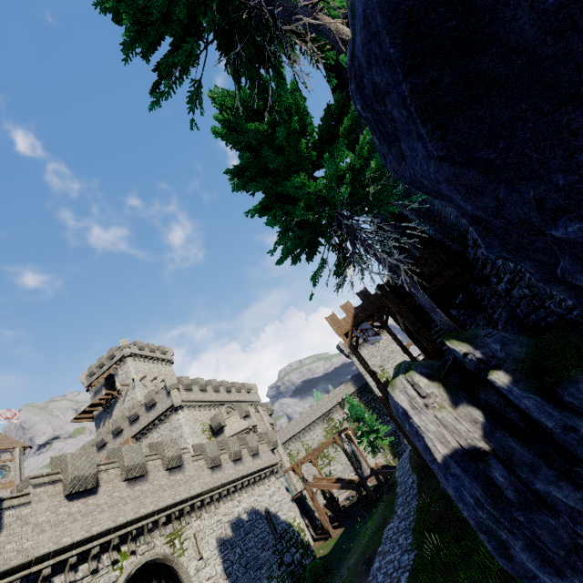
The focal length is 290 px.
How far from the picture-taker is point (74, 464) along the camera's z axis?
14.3 metres

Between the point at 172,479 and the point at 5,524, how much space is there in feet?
28.4

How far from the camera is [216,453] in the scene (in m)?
22.9

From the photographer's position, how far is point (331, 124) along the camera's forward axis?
29.1ft

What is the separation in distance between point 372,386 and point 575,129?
60.5 m

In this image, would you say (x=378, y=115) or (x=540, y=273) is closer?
(x=378, y=115)

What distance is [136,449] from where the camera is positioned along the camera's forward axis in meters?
17.5

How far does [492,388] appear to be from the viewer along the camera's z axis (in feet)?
19.2

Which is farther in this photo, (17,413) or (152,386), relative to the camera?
(17,413)

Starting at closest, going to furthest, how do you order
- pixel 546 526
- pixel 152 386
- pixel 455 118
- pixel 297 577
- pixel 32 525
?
pixel 455 118, pixel 546 526, pixel 32 525, pixel 297 577, pixel 152 386

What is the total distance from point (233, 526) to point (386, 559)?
1177 cm

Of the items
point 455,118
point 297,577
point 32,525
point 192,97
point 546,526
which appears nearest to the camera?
point 455,118

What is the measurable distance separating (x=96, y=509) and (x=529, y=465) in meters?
18.2

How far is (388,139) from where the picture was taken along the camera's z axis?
11.9 ft

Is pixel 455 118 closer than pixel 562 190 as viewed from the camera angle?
No

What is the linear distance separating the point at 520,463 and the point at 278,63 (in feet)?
31.1

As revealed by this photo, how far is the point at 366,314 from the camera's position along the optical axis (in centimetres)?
2797

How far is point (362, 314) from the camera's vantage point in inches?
1107

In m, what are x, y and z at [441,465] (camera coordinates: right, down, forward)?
(2.93, 3.40, 5.71)

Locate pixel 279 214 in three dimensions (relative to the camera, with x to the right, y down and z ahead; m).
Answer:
(-0.32, -2.01, 7.62)

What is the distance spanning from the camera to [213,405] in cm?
4091

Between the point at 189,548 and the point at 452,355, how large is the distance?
64.8 feet

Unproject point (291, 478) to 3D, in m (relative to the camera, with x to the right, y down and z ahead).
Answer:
(-0.06, 24.60, 38.31)
